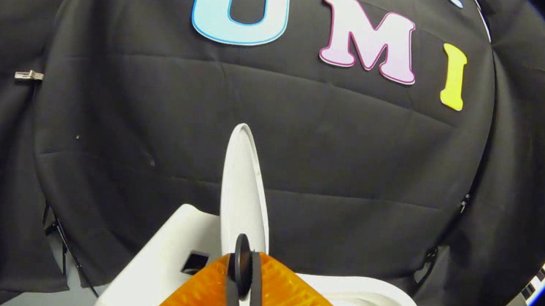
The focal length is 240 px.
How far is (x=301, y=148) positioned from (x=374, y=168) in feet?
0.907

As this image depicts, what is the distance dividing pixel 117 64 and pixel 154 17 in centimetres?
20.3

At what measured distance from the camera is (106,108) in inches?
23.13

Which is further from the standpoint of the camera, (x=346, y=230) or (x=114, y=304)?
(x=346, y=230)

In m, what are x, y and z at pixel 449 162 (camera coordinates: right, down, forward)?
(0.753, 0.034, 0.812)

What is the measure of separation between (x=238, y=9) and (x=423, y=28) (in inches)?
27.52

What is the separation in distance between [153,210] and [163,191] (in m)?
0.092

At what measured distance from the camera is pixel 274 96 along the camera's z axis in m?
0.675

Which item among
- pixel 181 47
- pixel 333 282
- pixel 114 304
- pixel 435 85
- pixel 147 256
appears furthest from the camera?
pixel 435 85

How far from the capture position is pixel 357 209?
31.27 inches

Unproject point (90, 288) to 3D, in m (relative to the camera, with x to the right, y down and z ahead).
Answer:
(-0.739, 0.649, 0.618)

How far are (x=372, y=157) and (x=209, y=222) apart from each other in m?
0.570

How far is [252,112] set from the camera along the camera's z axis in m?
0.674

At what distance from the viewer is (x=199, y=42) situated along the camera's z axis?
59.8cm

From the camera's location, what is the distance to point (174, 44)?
1.915 feet

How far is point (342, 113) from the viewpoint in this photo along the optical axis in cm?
71.4

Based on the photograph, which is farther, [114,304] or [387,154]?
[387,154]

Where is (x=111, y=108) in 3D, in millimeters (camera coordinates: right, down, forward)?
(-478, -160, 590)

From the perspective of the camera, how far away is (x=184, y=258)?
12.96 inches

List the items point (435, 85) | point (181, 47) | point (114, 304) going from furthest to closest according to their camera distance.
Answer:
point (435, 85) → point (181, 47) → point (114, 304)

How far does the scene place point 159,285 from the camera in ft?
0.797

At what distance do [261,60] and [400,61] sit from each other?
0.486m
